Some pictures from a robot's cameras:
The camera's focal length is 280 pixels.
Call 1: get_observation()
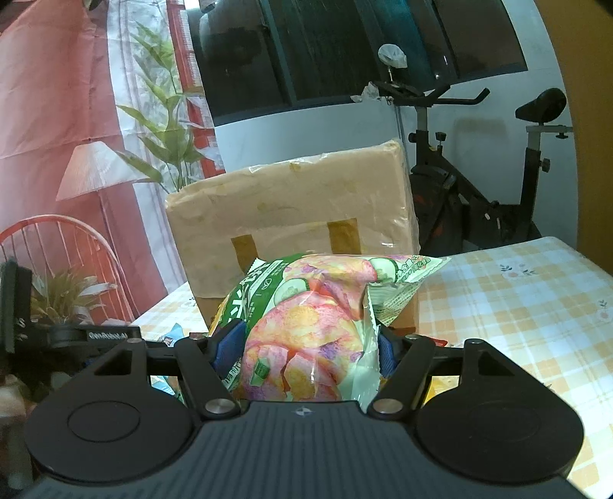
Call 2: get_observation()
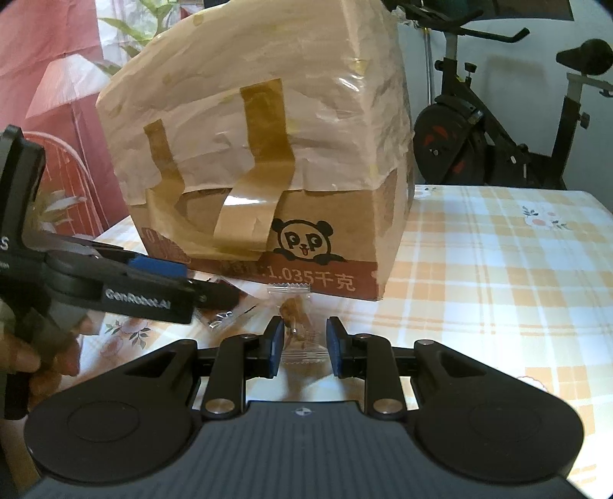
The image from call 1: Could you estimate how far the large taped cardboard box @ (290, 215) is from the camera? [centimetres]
26.8 cm
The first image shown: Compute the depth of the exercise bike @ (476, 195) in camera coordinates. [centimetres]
103.1 cm
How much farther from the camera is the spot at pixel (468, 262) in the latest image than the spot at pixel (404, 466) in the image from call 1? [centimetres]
17.1 cm
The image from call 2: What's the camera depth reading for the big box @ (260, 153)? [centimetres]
16.7 cm
